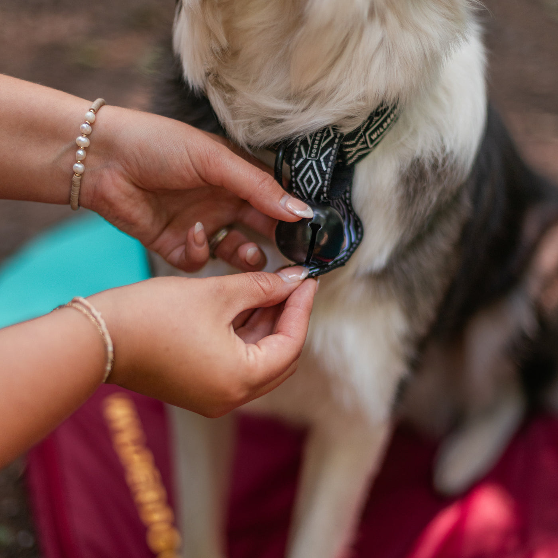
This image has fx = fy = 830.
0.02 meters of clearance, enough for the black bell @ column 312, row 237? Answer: No
